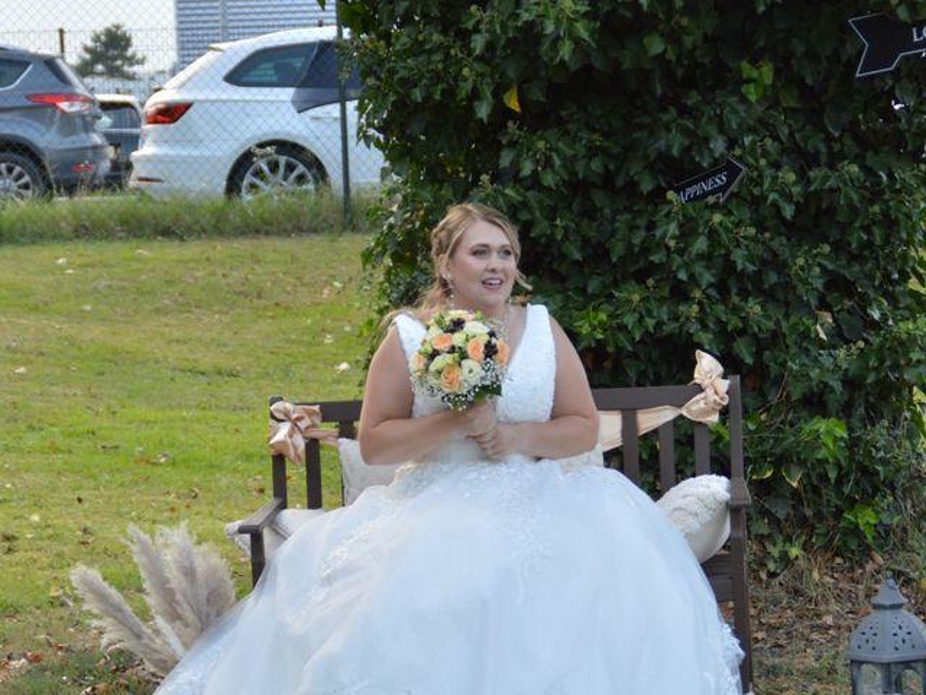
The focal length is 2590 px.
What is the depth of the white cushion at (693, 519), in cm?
770.8
